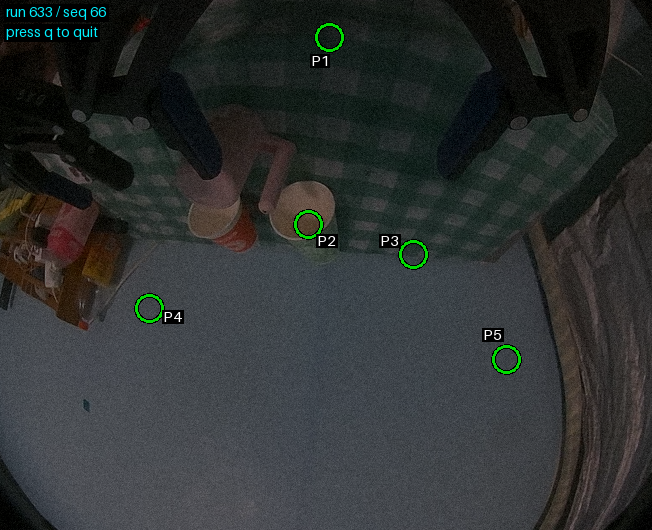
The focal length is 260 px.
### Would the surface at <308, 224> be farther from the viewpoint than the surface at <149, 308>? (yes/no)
No.

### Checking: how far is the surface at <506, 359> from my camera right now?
40.5 cm.

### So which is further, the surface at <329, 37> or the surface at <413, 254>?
The surface at <413, 254>.

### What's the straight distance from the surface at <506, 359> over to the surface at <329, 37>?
58.2 cm.

